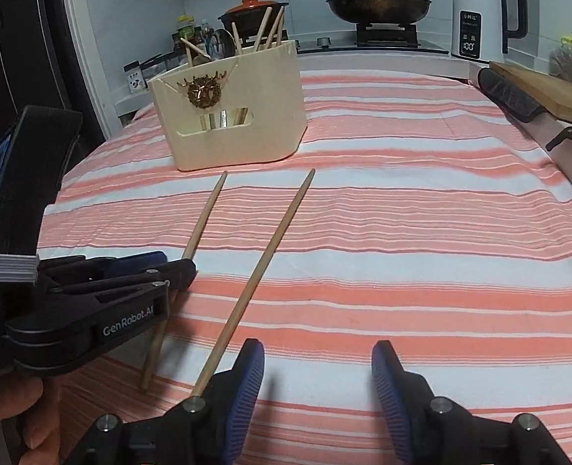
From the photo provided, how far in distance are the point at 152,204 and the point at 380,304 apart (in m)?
0.26

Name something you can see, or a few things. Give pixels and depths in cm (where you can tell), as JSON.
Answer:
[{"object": "wok", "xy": [379, 5]}, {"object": "holder", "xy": [233, 121], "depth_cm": 30.7}, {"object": "wooden cutting board", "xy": [569, 102]}, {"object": "white kettle", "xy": [480, 18]}, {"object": "free chopstick", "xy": [262, 266], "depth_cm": 20.6}]

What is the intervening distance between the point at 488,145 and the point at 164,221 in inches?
13.83

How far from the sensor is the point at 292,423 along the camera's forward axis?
0.400 feet

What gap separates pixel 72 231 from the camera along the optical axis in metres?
0.32

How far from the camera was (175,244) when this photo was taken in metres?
0.25

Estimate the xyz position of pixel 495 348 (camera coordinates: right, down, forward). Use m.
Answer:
(0.110, 0.059, 0.124)

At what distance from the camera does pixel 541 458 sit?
0.04 metres

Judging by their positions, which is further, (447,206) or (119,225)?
(119,225)

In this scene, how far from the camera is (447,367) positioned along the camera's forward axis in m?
0.12

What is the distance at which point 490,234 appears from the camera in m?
0.19

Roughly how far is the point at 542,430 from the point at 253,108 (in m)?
0.32

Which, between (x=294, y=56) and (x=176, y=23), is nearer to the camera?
(x=294, y=56)

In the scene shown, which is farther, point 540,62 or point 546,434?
point 540,62

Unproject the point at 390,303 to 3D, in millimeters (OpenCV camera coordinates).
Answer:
(59, 40, 164)

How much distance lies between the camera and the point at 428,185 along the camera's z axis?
24.5 cm

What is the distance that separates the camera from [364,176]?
0.893ft

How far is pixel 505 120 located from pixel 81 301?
505mm
